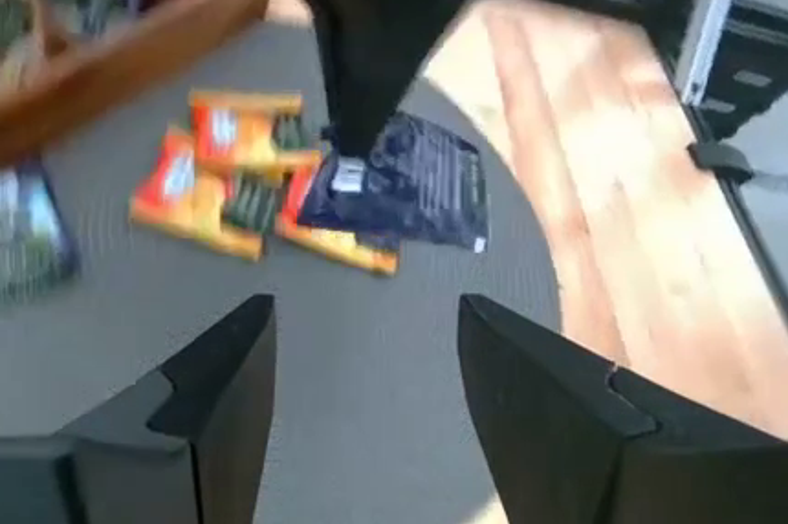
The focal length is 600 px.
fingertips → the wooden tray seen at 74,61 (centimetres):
26.9
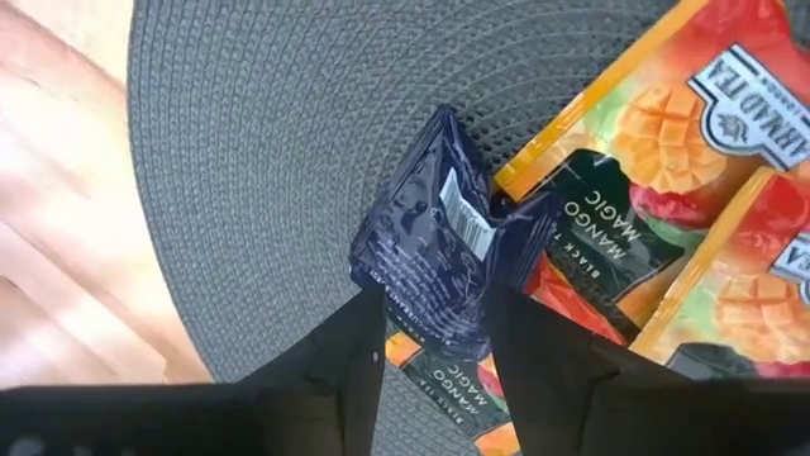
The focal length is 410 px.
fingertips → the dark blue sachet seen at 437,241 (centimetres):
2.7
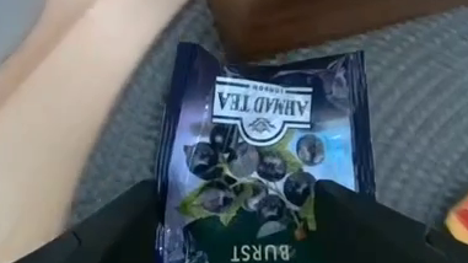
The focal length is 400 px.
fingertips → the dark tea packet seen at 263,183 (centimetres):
0.8
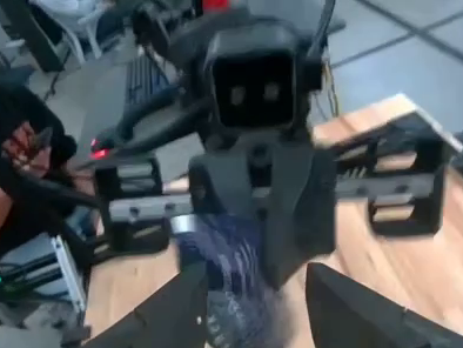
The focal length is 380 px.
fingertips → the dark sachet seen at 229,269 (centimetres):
2.7
